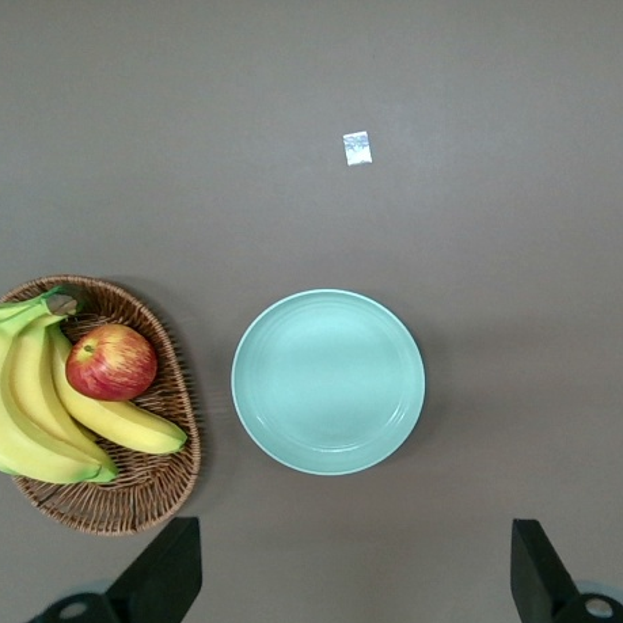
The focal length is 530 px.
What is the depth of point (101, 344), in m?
0.48
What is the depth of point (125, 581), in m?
0.12
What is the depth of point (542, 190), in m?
0.53
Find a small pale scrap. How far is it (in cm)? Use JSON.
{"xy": [357, 152], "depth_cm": 52.3}
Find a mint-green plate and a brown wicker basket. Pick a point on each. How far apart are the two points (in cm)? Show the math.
Mint-green plate: at (327, 383), depth ≈ 56.2 cm
Brown wicker basket: at (152, 485), depth ≈ 57.4 cm
Gap in the image plane ≈ 22.5 cm
Depth gap = 57.4 - 56.2 = 1.2 cm
Straight-line distance = √(gap in the image plane² + depth gap²) = √(22.5² + 1.2²) = 22.5 cm
